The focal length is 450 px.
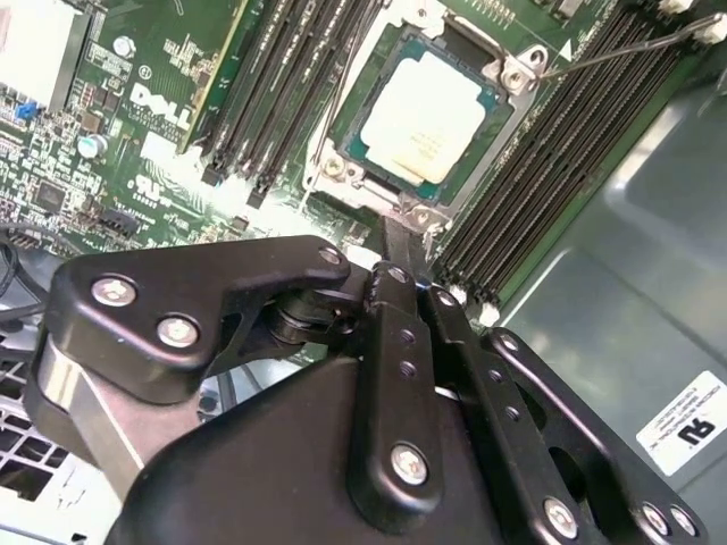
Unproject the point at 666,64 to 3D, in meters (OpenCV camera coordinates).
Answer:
(0.130, -0.088, 0.190)

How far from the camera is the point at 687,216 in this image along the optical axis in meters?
0.168

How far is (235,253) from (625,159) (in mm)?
196

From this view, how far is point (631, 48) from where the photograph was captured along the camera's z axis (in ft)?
0.611

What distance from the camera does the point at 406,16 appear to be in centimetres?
17.8

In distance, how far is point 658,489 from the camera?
0.089 m

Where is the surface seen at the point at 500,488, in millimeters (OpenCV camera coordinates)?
(22, 35, 71)

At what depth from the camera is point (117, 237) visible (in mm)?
218

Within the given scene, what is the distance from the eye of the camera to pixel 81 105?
0.629ft

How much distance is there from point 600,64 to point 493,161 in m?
0.059

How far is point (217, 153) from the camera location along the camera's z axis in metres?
0.190

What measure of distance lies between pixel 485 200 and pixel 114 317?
181 mm

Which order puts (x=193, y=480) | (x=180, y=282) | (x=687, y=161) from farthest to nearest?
(x=687, y=161) → (x=180, y=282) → (x=193, y=480)

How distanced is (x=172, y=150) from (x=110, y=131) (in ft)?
0.088

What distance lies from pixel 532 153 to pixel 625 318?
0.084 metres

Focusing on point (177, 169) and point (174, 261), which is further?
point (177, 169)

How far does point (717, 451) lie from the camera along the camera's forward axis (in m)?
0.122

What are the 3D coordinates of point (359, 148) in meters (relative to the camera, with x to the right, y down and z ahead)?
(-0.001, -0.054, 0.198)

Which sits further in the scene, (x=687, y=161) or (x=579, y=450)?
(x=687, y=161)

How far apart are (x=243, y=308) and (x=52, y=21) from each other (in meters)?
0.161

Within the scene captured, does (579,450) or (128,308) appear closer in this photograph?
(128,308)

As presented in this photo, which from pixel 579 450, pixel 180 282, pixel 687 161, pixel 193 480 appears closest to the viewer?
pixel 193 480

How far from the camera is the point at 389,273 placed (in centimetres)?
12.5
